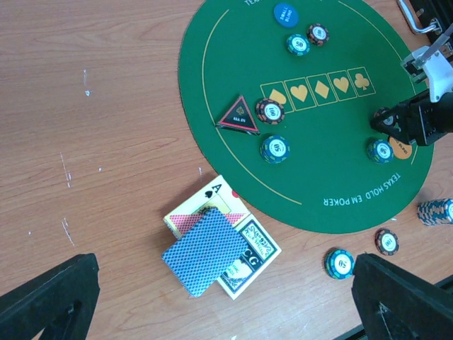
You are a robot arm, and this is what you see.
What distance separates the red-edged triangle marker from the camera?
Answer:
~405 mm
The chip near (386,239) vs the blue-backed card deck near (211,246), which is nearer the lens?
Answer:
the blue-backed card deck
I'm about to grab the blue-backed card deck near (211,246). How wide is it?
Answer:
~86 mm
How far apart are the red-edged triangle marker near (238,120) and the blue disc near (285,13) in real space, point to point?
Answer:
~237 mm
